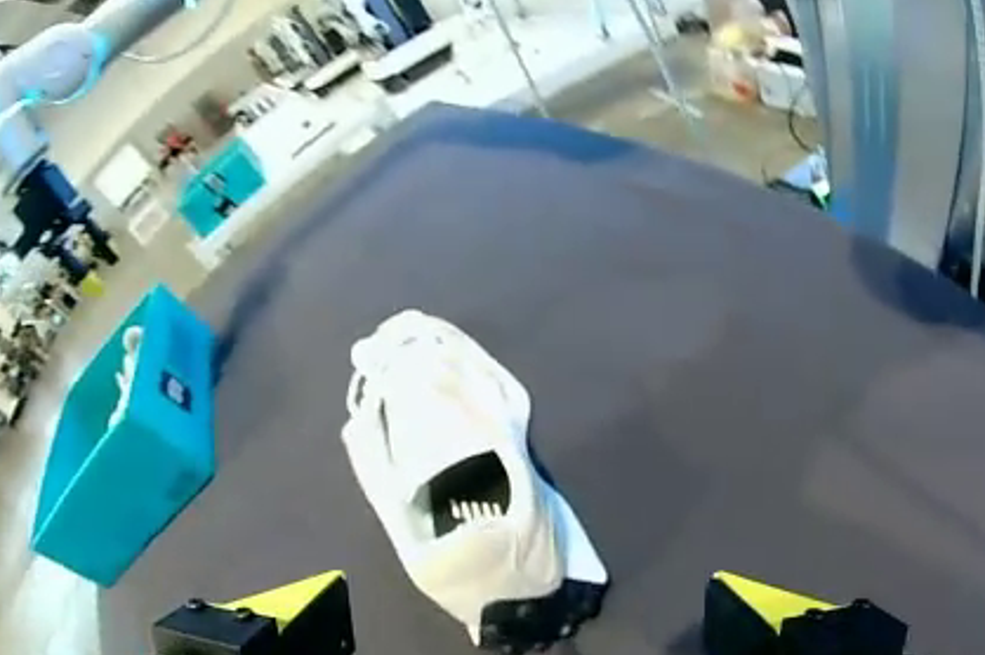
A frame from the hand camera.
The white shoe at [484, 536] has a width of 0.09 m.
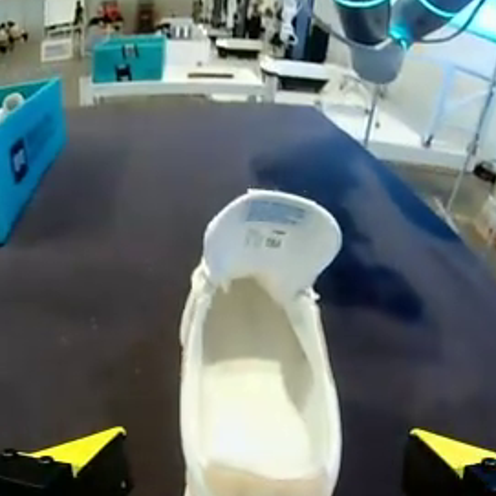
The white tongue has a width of 0.07 m.
